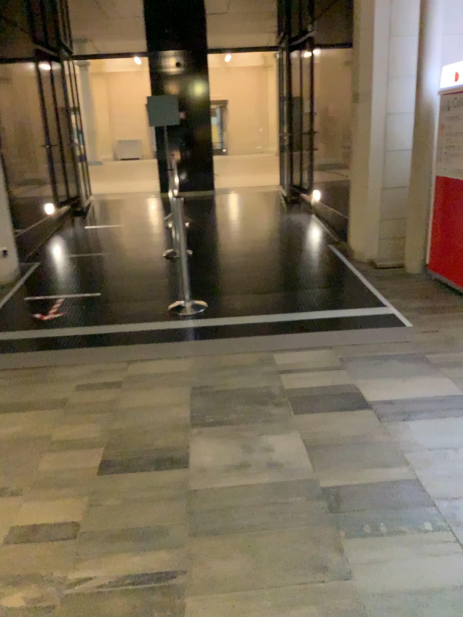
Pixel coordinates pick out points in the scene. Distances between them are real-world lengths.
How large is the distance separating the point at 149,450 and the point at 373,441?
1.16 metres

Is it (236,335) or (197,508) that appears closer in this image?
(197,508)

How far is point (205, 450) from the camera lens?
266 centimetres

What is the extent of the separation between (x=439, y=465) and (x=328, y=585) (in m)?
0.91

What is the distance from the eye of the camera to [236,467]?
8.23ft

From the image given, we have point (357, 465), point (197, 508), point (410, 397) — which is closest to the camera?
point (197, 508)

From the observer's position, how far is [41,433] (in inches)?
113

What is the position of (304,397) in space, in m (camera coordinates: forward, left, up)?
(3.15, -0.45, -0.58)

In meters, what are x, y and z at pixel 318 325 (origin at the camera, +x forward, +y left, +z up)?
(4.20, -0.71, -0.19)

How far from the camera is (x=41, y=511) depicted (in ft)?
7.45

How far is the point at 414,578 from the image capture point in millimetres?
1839

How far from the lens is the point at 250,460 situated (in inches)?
101

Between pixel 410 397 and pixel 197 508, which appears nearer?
pixel 197 508

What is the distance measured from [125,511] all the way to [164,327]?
2.17m

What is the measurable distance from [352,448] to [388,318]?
1.89 meters

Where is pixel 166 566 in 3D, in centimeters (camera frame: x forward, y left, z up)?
(195, 24, -100)

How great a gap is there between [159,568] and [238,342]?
2197 millimetres

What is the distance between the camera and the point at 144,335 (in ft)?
13.8

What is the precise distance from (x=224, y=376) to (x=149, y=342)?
86cm

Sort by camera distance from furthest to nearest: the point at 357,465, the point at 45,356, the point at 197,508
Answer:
the point at 45,356 > the point at 357,465 > the point at 197,508

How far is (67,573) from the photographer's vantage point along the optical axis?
1.94 meters

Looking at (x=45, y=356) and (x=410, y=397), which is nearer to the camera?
(x=410, y=397)

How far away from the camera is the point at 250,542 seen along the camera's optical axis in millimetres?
2037
